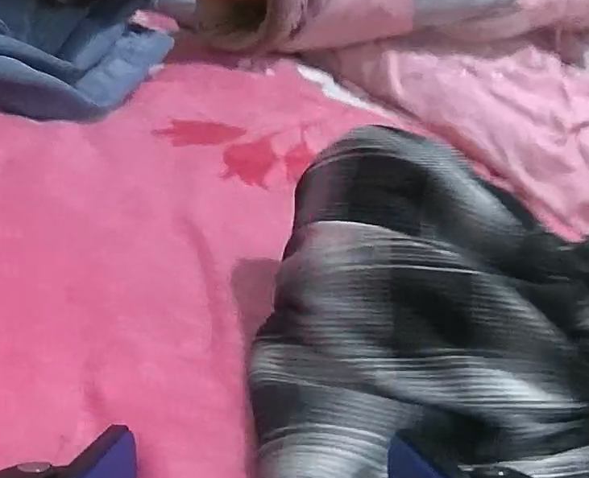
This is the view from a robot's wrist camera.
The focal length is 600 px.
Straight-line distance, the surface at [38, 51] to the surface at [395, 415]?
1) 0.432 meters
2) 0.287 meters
2)
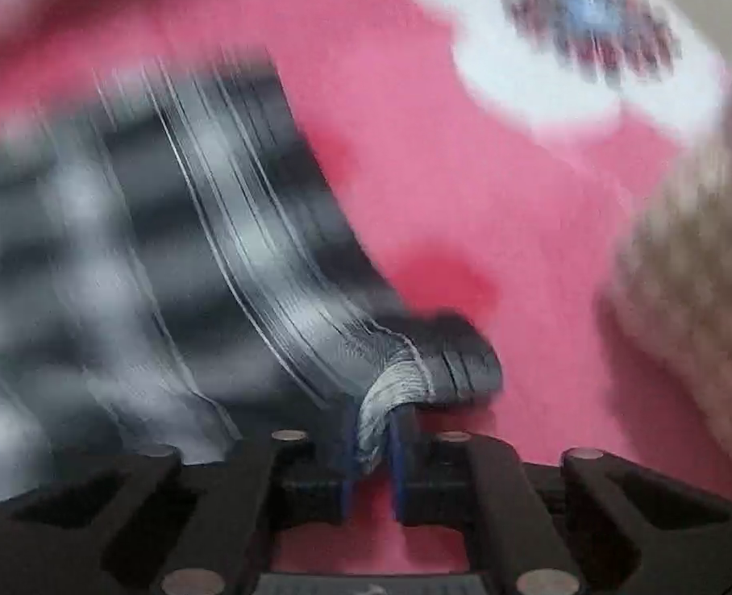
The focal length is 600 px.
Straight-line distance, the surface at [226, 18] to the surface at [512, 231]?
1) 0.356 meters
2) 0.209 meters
2)
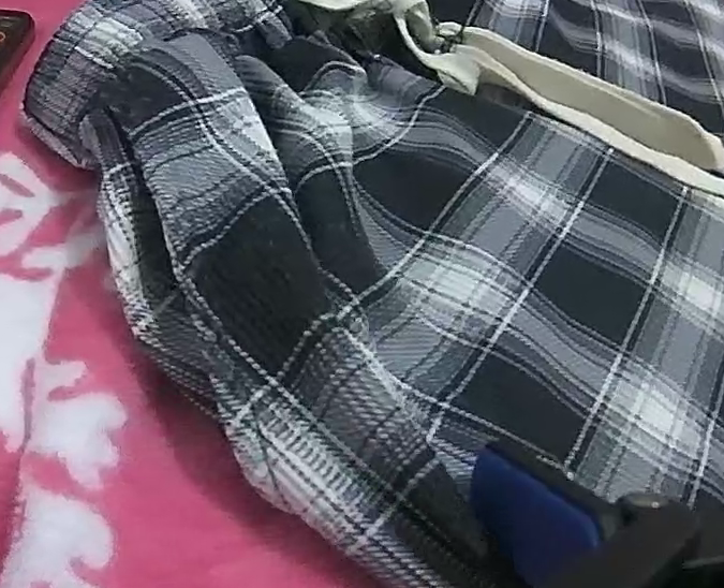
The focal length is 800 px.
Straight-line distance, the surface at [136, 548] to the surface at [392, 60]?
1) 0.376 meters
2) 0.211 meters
2)
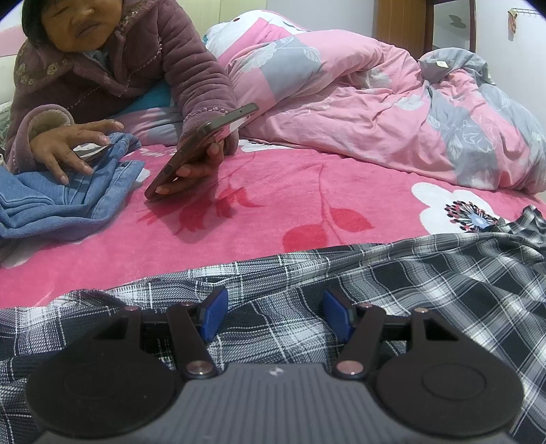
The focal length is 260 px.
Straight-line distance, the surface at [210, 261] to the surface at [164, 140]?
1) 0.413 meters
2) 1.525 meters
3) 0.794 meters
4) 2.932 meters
1)
